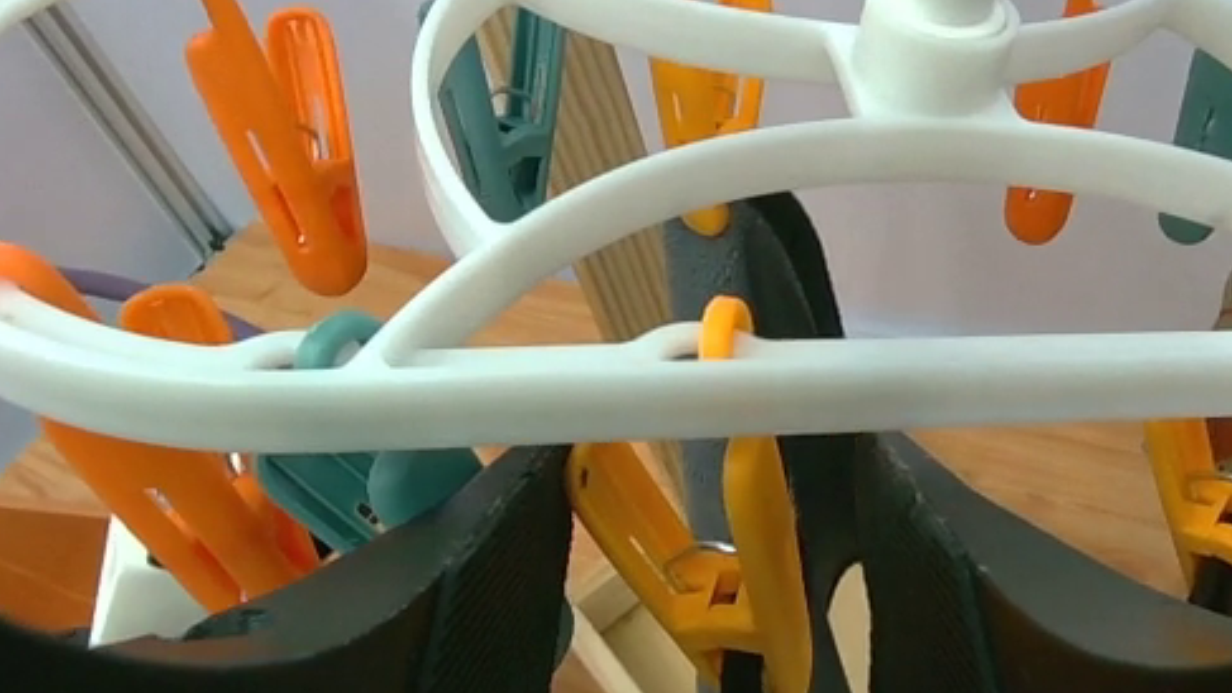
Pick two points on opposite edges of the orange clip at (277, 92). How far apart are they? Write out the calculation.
Actual span ≈ 2.7 cm
Edge pixels: (212, 122), (337, 66)
Apparent span = √((337 − 212)² + (122 − 66)²) = 137 px
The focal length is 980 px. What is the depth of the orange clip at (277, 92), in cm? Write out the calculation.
Depth = focal length × actual span / apparent span = 980 × 2.7 / 137 = 19.3 cm
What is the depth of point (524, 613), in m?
0.110
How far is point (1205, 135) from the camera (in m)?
0.196
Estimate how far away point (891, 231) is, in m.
0.689
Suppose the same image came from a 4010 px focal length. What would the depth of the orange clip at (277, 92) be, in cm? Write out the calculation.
Depth = focal length × actual span / apparent span = 4010 × 2.7 / 137 = 79.0 cm
